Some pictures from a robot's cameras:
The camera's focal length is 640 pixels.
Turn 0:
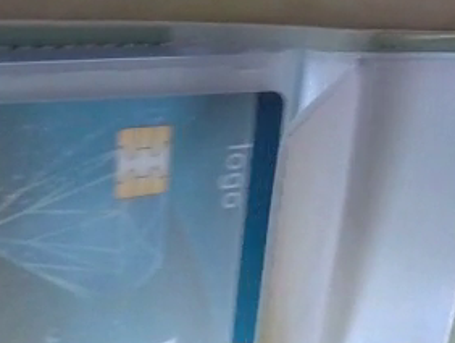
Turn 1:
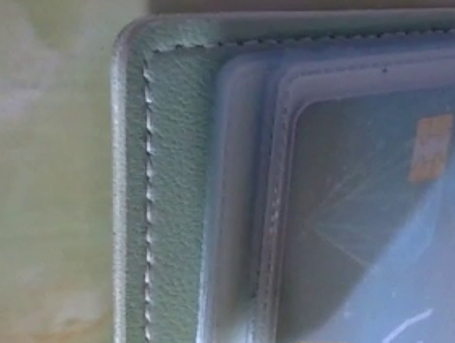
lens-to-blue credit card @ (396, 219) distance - 101 mm
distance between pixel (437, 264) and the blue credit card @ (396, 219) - 18 mm
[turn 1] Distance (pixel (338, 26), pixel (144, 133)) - 32 mm
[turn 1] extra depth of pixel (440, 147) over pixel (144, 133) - 20 mm
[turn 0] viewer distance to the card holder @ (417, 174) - 138 mm
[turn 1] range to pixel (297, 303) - 97 mm
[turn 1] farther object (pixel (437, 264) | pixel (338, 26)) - pixel (437, 264)
